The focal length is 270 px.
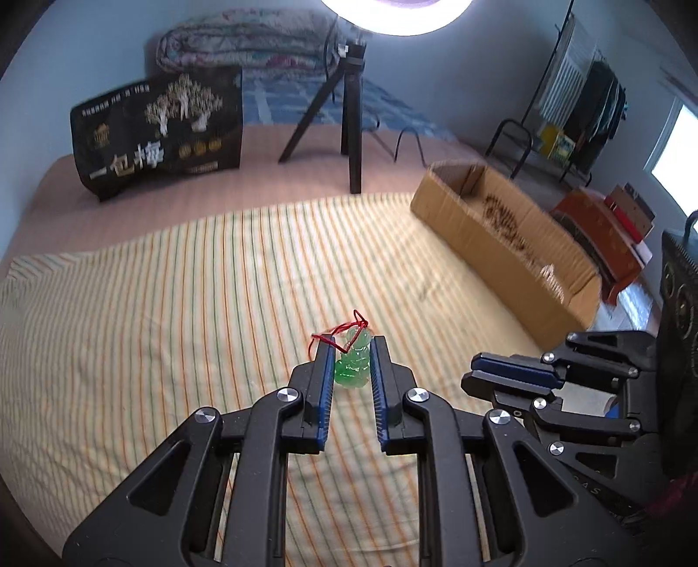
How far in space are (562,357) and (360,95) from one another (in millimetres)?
332

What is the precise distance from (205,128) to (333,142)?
241mm

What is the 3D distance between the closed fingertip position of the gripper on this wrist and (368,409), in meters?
0.07

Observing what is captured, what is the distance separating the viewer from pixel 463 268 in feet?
0.93

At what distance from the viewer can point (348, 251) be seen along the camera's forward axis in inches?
10.39

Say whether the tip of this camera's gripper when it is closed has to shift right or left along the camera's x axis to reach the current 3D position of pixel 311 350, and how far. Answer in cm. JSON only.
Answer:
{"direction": "left", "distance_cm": 2.8}

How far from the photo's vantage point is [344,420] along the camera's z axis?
0.16 meters

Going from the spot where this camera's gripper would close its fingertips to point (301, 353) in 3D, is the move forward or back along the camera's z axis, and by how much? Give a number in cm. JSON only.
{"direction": "forward", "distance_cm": 5.7}

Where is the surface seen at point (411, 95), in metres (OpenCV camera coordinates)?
(0.418, -1.219, 1.488)

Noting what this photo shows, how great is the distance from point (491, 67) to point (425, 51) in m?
0.60

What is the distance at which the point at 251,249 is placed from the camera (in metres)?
0.24

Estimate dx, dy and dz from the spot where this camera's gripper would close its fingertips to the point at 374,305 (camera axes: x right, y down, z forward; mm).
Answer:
(22, -10, 99)

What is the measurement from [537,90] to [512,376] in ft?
6.83

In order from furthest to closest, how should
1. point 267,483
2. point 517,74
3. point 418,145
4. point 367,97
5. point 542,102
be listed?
point 517,74, point 542,102, point 367,97, point 418,145, point 267,483

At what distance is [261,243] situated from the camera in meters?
0.25

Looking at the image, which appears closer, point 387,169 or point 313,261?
point 313,261

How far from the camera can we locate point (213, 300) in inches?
7.74

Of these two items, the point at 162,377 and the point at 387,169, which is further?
the point at 387,169

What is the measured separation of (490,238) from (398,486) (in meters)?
0.23

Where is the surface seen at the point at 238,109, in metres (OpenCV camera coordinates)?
(-0.139, -0.208, 0.270)

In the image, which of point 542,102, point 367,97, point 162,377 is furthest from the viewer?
point 542,102

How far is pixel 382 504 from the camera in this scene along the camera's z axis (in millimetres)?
128

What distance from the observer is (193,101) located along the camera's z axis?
232mm

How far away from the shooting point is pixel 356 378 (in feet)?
0.41

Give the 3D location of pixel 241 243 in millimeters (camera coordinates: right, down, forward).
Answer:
(-103, -31, 240)

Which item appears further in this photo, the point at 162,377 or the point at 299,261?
the point at 299,261

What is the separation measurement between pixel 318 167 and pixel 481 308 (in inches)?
11.35
